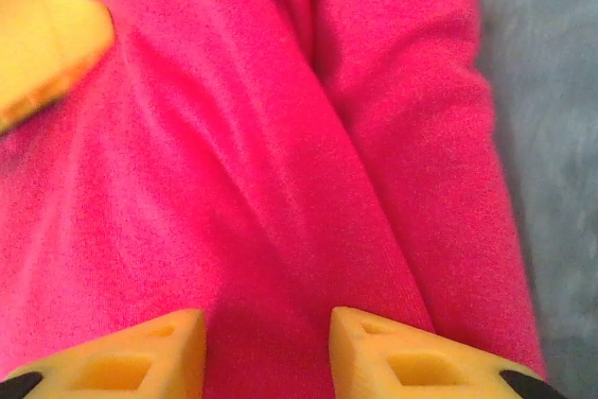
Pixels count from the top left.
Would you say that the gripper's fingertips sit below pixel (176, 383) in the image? no
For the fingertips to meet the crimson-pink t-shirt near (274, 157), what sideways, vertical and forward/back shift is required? right: 0.1 cm, up: 3.4 cm and forward: 1.9 cm
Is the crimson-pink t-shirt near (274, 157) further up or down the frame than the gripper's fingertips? up
